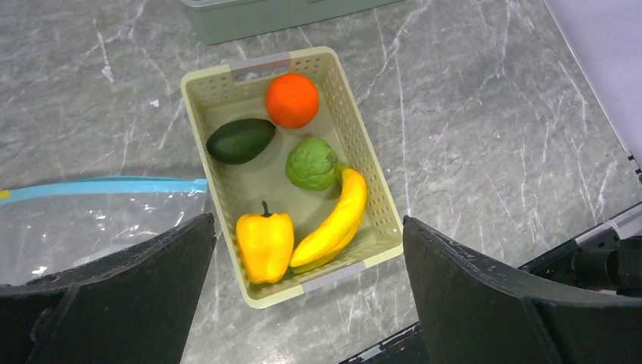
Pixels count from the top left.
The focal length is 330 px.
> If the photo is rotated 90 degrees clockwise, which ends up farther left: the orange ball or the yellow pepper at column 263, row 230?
the yellow pepper
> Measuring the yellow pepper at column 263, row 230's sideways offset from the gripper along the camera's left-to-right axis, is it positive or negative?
negative
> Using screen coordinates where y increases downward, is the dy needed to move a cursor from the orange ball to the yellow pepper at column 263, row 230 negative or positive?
positive
